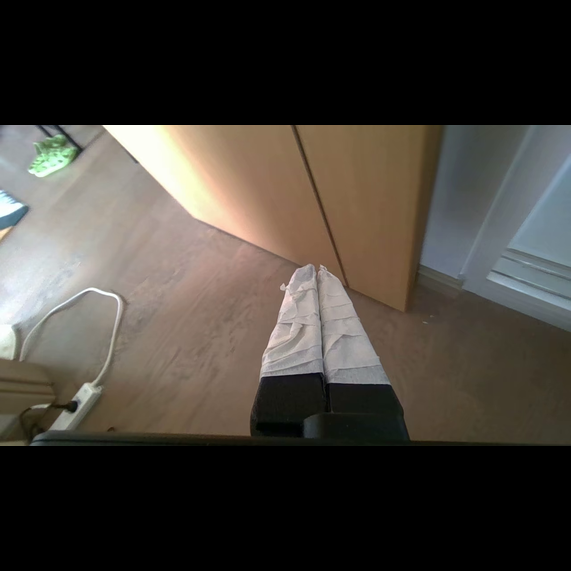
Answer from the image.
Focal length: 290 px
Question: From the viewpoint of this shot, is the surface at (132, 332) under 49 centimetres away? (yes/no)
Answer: No

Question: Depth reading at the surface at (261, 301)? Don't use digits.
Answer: Eighty-six centimetres

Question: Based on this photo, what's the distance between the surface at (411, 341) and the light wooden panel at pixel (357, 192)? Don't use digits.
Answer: Forty-five centimetres

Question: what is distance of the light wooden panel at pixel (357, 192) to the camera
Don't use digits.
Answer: Thirty-nine centimetres

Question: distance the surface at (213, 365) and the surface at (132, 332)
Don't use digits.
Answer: Thirty-six centimetres

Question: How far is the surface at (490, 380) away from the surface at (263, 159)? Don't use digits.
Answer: Sixty-four centimetres

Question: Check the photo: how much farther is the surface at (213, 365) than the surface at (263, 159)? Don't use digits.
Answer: Forty centimetres

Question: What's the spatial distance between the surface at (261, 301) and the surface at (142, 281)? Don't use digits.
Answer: Fifty-two centimetres

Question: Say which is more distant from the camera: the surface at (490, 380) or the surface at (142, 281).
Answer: The surface at (142, 281)

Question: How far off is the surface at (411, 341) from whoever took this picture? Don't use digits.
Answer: Sixty-nine centimetres

